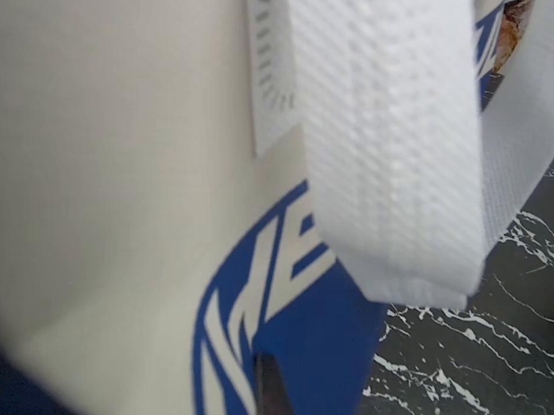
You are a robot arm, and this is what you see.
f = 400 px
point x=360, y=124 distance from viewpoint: 5.3 centimetres
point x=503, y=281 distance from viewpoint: 32.9 centimetres
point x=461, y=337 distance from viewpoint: 29.3 centimetres
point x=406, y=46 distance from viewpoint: 4.8 centimetres
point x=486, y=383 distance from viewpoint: 27.7 centimetres
